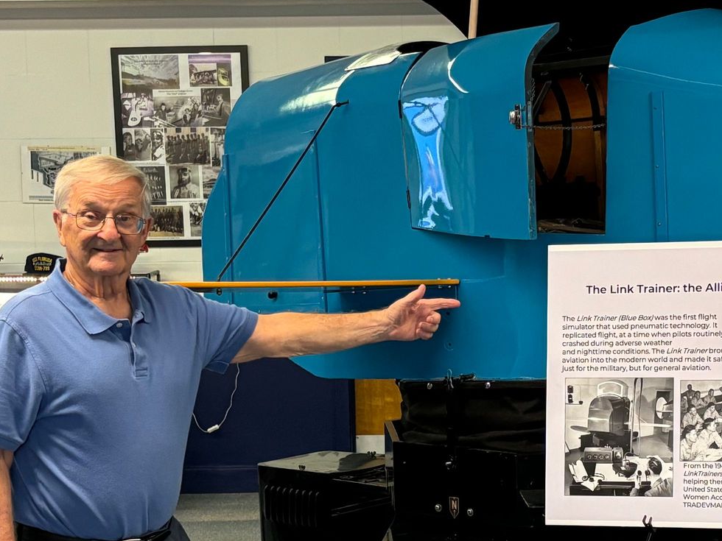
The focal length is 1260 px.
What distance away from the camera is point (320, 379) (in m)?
7.66

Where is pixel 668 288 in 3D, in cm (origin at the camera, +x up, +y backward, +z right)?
(-4, -254, 63)

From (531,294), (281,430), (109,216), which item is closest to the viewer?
(109,216)

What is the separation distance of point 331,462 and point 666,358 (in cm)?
159

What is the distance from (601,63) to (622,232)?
0.42 m

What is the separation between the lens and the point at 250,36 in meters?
7.75

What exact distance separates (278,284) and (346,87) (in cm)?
68

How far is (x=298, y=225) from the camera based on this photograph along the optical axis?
3.48 m

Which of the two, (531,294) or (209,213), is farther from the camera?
(209,213)

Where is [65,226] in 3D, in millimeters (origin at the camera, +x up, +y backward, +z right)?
(79, -2448, -547)

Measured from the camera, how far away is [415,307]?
2.98 metres

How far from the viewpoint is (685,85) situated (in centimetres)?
289

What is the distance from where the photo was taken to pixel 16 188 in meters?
7.88

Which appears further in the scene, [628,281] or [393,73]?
[393,73]

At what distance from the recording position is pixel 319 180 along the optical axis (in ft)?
11.3

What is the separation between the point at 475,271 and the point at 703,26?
0.81 m

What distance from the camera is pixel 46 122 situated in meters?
7.87

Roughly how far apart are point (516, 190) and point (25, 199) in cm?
550

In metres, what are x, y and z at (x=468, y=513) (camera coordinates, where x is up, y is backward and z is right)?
(-0.59, -3.03, 0.26)

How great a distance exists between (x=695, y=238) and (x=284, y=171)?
3.87 feet

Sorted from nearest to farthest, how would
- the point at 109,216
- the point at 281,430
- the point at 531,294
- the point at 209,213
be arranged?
the point at 109,216 < the point at 531,294 < the point at 209,213 < the point at 281,430

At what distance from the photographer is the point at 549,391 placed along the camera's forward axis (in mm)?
2579
